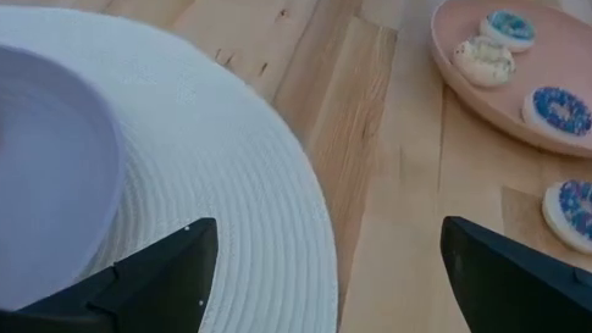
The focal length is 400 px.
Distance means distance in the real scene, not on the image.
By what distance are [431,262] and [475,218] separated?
4.7 centimetres

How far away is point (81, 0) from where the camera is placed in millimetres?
303

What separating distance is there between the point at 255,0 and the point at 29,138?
21.4 centimetres

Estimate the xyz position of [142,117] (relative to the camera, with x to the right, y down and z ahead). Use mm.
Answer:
(-93, -30, 239)

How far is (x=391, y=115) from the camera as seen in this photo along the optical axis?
0.283m

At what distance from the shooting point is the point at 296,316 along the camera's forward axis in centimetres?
18.3

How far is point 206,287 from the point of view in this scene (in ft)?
0.320

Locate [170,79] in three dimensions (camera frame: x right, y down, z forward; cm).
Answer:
(-8.4, -5.8, 26.3)

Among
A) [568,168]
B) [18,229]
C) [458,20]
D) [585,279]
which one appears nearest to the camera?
[585,279]

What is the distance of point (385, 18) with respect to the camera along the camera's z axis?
0.361m

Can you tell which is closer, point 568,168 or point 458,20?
point 568,168

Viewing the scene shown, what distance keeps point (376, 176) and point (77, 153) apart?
17.1cm

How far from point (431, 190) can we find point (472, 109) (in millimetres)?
84

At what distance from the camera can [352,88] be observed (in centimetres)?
29.4

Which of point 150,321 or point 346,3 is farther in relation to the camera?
point 346,3

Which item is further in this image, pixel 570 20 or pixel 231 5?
pixel 570 20

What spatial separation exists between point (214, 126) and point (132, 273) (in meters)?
0.180

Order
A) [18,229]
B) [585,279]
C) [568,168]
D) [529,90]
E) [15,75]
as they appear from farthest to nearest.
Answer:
[529,90] → [568,168] → [15,75] → [18,229] → [585,279]

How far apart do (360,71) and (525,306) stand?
0.256 metres

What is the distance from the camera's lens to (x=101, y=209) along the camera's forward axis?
187 mm

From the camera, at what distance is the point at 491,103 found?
0.273 m

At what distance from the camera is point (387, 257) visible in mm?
213

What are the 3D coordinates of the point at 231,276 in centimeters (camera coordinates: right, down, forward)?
(-3.1, 5.3, 18.9)
